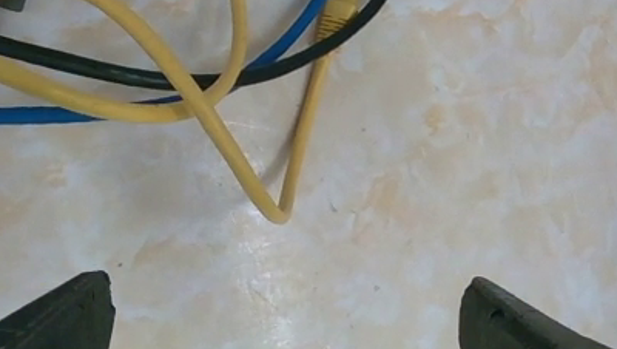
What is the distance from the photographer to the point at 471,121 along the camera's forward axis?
351mm

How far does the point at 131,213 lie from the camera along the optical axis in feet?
0.89

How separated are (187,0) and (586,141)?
0.24 m

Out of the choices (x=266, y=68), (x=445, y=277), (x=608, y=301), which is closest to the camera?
(x=266, y=68)

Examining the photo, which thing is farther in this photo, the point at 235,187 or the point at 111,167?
the point at 235,187

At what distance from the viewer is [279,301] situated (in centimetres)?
30.1

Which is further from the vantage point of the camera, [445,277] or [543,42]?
[543,42]

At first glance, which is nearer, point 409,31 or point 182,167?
point 182,167

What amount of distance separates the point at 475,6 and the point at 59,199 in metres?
0.23

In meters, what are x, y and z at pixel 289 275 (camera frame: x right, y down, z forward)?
(-0.009, 0.046, 0.303)

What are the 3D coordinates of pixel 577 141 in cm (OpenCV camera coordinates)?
(15.2, -1.8, 38.6)

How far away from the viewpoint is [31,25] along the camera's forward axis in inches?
9.98

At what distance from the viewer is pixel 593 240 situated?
0.39 m

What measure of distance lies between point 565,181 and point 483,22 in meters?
0.10

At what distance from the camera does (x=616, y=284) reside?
1.317 ft

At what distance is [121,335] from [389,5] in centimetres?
19.7

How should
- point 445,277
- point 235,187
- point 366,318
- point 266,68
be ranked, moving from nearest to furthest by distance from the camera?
point 266,68
point 235,187
point 366,318
point 445,277

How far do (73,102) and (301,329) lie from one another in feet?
0.55

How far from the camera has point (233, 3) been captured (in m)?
0.27

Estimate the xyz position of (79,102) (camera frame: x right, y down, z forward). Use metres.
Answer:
(-0.063, -0.020, 0.182)

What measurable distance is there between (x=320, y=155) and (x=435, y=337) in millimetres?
114

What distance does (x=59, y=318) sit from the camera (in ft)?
0.38

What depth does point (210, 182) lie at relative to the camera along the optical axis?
286 mm
